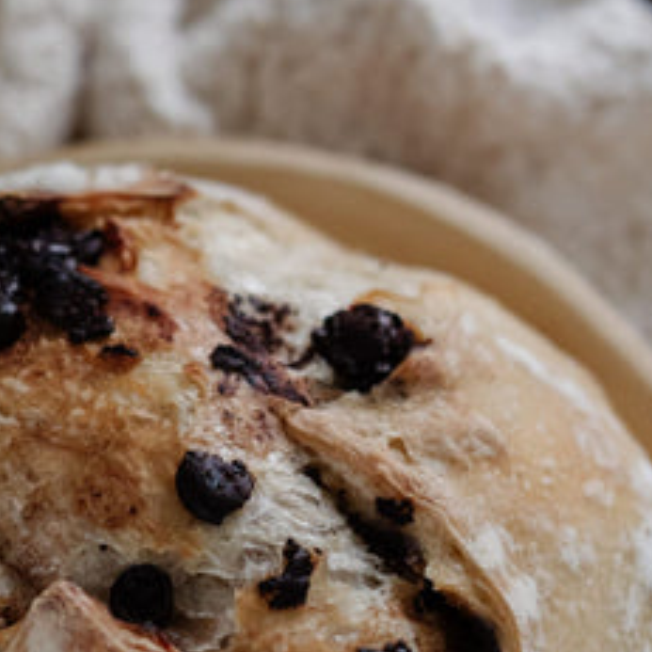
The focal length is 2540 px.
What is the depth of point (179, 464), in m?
0.41
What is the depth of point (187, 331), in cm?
42.5
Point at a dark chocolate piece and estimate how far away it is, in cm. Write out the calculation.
Pixel: (362, 345)
Edges: (317, 351), (416, 337)
Apparent span = sqrt((416 - 317)^2 + (351 - 337)^2) = 100 px
Physical span ≈ 1.7 cm
Depth = focal length * physical span / apparent span = 2540 * 1.7 / 100 = 43.2 cm
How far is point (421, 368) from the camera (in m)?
0.43
